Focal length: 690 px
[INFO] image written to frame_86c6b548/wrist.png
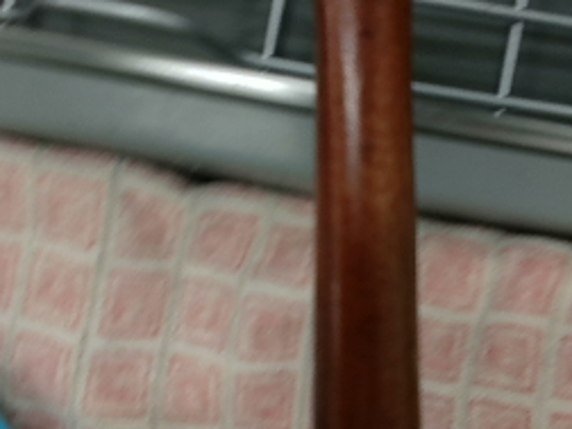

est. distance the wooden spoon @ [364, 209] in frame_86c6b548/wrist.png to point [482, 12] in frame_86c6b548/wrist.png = 0.18 m
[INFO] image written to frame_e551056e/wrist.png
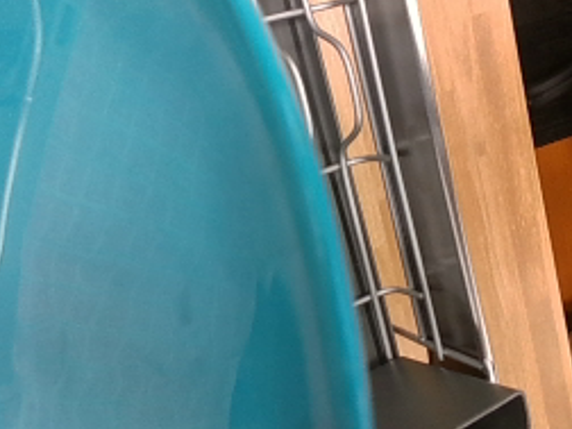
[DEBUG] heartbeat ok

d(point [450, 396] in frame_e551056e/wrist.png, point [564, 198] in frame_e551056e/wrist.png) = 1.24 m
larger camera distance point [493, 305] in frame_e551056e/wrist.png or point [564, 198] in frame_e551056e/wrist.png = Point [564, 198] in frame_e551056e/wrist.png
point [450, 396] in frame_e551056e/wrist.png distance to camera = 0.39 m
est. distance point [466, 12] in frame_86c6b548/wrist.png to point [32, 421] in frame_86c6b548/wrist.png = 0.20 m
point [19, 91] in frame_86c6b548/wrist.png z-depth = 0.17 m
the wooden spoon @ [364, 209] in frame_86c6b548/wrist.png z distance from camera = 0.08 m
